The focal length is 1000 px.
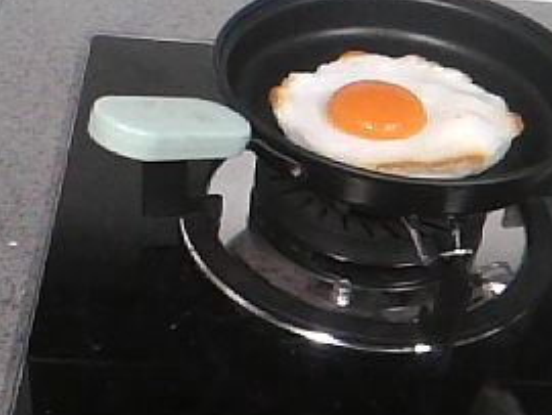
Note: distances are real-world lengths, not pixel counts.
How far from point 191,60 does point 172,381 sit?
0.26 m

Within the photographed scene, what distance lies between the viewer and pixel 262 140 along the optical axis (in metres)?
0.39

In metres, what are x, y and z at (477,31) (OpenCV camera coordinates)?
(0.096, -0.083, 0.489)

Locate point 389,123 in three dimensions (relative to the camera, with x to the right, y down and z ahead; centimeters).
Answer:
(4.7, -3.5, 42.1)

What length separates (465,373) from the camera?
0.41 meters

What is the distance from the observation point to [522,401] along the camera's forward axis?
0.41 meters

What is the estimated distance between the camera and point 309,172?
0.39 m

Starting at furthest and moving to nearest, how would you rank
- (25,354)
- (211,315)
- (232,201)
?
(232,201)
(211,315)
(25,354)

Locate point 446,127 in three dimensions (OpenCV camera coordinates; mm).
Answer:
(71, -33, 424)

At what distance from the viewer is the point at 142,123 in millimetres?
329

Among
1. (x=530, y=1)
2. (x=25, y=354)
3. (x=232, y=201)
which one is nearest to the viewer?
(x=25, y=354)

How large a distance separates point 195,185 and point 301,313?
3.17 inches

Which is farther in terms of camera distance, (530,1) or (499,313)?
(530,1)

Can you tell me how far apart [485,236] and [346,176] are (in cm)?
12.6

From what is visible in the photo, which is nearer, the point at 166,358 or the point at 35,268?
the point at 166,358

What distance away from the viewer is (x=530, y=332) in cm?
43.8

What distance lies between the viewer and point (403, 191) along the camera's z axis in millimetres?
374

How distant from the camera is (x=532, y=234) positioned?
0.48m

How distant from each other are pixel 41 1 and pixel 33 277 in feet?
0.86

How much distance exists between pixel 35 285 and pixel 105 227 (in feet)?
0.15

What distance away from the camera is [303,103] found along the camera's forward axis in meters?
0.44

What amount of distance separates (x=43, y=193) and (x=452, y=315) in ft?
0.68
